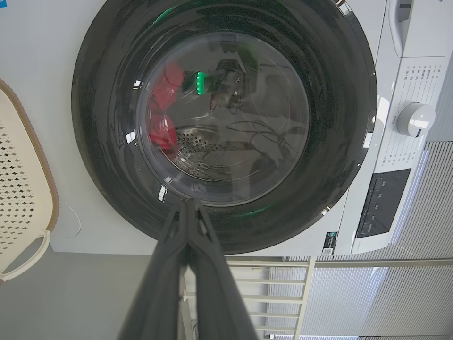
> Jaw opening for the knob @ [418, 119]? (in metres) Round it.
approx. 0.05 m
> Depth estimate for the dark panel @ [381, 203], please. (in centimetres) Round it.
approx. 41 cm
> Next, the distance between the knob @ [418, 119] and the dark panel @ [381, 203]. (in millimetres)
approx. 156 mm
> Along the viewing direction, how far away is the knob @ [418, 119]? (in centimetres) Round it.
approx. 33 cm
